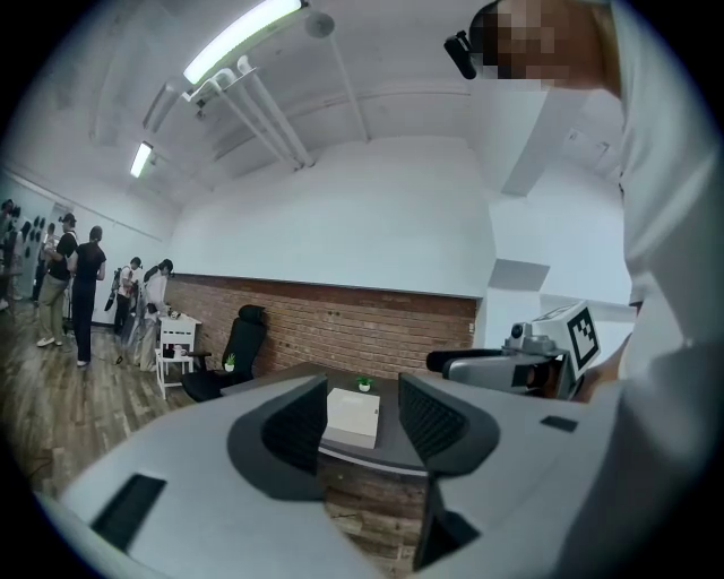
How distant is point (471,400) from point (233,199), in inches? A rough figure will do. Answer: roughly 121in
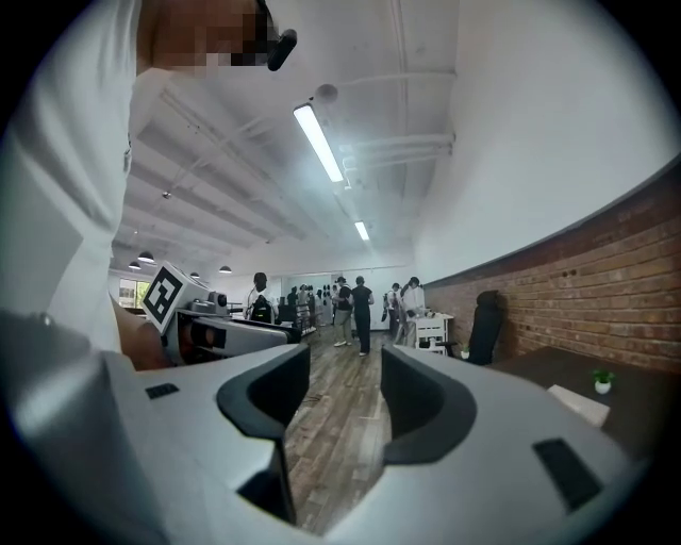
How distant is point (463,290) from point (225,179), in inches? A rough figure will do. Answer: roughly 174in
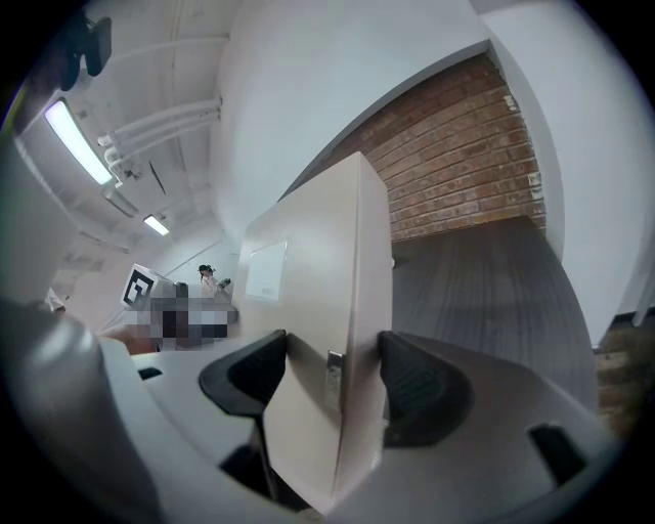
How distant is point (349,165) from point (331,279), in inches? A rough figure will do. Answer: roughly 3in
